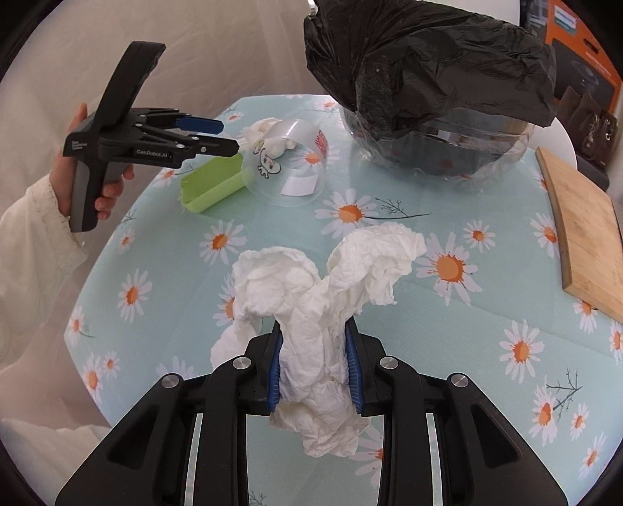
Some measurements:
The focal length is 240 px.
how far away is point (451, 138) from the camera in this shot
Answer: 148 mm.
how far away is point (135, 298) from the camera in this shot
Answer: 220 mm.
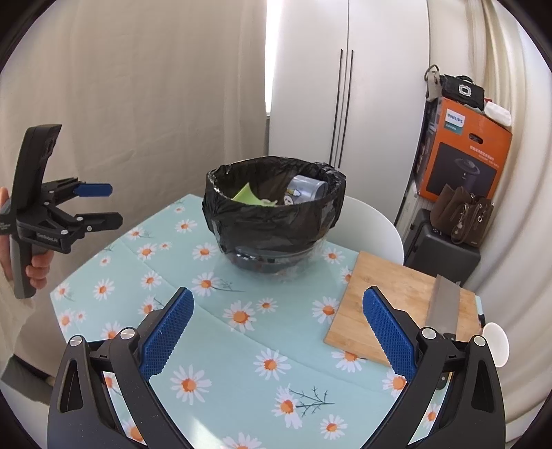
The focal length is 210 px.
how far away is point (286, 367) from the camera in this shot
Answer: 276 mm.
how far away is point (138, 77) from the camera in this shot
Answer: 493 mm.
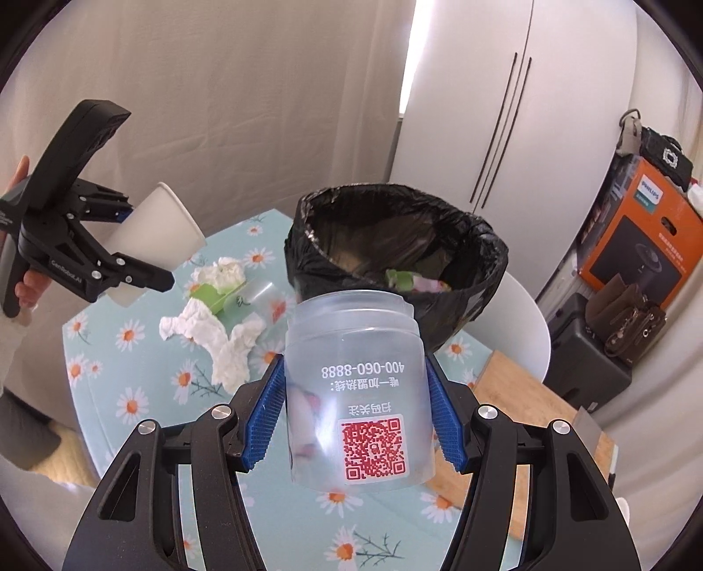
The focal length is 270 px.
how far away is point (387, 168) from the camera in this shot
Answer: 1344 mm.
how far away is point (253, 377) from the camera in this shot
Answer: 336 mm.
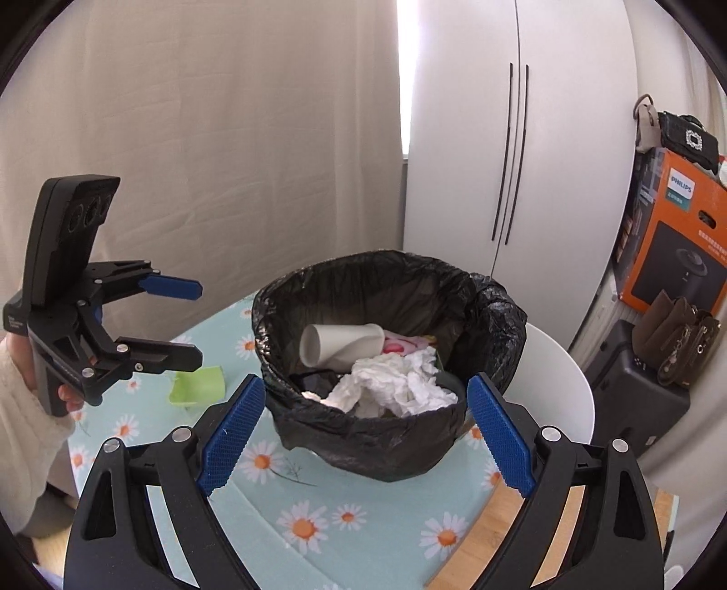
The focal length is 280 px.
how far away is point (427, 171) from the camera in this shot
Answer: 1160 mm.
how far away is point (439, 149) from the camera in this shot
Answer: 1065 mm.
